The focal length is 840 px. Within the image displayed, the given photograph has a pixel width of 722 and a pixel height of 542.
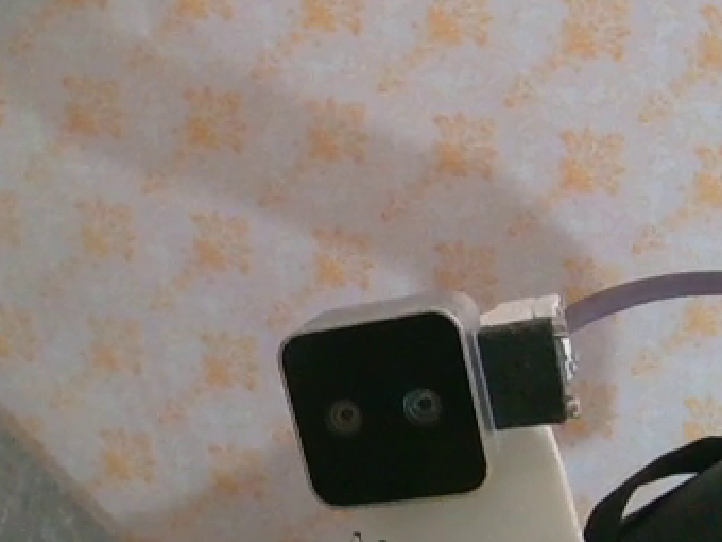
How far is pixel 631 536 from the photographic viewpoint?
24.2 centimetres

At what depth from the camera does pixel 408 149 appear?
0.625m

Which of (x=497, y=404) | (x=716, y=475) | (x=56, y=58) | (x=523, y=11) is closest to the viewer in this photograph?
(x=497, y=404)

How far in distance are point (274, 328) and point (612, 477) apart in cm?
29.0

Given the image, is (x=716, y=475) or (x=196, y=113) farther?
(x=196, y=113)

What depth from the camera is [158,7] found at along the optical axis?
62.8cm

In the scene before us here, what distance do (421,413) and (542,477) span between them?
30 millimetres

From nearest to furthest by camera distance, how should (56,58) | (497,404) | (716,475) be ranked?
(497,404), (716,475), (56,58)

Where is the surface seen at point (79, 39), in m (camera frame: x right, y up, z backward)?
(-0.212, 0.174, -0.638)

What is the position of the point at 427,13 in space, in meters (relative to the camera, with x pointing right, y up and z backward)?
(0.048, 0.182, -0.608)

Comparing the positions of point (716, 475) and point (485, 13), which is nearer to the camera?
point (716, 475)

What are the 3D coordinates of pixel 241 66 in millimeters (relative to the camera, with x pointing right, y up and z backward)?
(-89, 150, -629)

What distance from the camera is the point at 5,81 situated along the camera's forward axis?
0.649 metres

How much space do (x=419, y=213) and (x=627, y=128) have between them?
0.160 meters

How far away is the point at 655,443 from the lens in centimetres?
63.8

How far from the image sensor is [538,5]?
23.59 inches

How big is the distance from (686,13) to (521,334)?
0.494 metres

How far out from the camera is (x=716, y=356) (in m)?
0.622

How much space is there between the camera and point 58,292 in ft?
2.210

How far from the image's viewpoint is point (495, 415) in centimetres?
17.8

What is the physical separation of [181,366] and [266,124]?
0.204 m

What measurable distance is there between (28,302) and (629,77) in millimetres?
495

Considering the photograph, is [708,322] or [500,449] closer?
[500,449]
